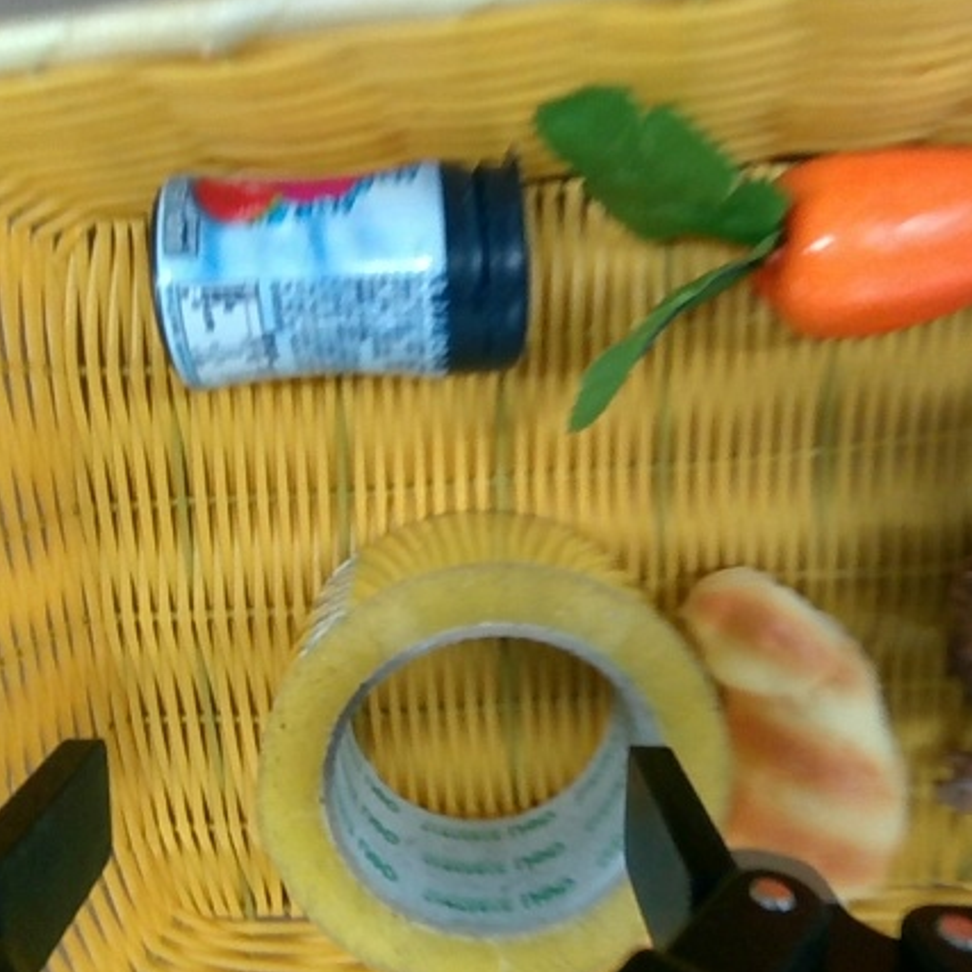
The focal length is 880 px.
The tape: how far in front of the fingers, along the direction the hand points? (Unit: centimeters) Round it.
about 5 cm
Determine the displacement, expressed in the gripper frame, that brings the fingertips to the carrot toy. (Unit: centimeters) Round it.
right 11 cm, up 10 cm, forward 4 cm
Give the fingertip-relative position of the basket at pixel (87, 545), gripper frame. (Unit: centimeters) Round it.
left 8 cm, up 2 cm, forward 8 cm
Where does the tape sit laterally compared with the fingertips? (Unit: centimeters) Round it.
right 3 cm
